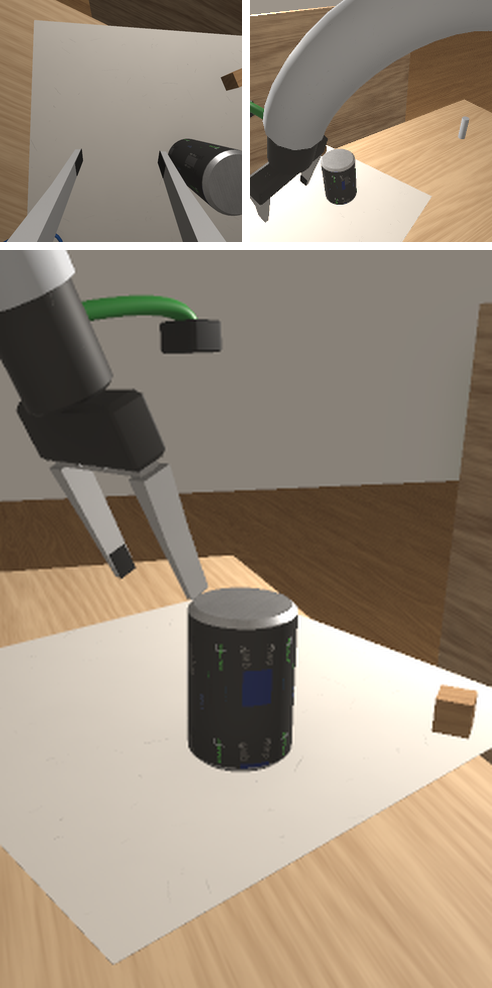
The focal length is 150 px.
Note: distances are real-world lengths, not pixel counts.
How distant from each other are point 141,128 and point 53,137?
0.16 meters

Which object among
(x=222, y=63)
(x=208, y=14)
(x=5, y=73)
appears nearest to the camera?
(x=5, y=73)

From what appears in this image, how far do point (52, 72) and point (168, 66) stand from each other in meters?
0.21

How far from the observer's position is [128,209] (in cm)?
26.2

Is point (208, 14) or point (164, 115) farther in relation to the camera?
point (208, 14)

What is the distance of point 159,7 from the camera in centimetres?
59.7

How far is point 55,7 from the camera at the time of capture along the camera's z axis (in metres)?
0.25

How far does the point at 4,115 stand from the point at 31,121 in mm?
45

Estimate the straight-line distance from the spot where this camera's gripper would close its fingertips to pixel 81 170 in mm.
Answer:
117

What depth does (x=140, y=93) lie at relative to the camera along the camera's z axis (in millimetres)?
263

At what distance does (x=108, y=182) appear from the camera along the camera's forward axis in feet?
0.85

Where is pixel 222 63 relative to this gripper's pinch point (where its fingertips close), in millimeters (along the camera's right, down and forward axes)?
(191, -150, 99)

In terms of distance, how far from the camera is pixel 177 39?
0.878 ft

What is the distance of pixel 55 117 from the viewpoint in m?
0.25

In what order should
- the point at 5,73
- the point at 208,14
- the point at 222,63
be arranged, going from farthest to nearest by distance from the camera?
1. the point at 208,14
2. the point at 222,63
3. the point at 5,73

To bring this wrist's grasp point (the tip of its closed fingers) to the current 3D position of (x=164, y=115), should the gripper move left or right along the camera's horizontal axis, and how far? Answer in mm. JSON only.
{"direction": "right", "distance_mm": 80}

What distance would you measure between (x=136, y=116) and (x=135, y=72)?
0.08 meters

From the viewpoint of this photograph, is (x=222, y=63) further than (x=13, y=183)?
Yes

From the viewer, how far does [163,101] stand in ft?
0.87

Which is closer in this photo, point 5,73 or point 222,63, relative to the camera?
point 5,73

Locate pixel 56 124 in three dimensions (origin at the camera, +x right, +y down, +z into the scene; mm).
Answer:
(-112, 6, 254)

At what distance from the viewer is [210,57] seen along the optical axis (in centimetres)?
27.1

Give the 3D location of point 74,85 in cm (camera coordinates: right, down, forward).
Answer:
(-8.2, -6.3, 25.6)

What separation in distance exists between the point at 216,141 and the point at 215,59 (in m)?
0.15

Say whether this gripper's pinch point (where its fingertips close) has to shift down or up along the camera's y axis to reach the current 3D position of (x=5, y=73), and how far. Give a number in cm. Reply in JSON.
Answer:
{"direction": "up", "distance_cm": 12.3}

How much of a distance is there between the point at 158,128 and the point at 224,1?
525 mm

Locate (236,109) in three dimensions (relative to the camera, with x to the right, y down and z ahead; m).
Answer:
(0.217, -0.022, 0.275)
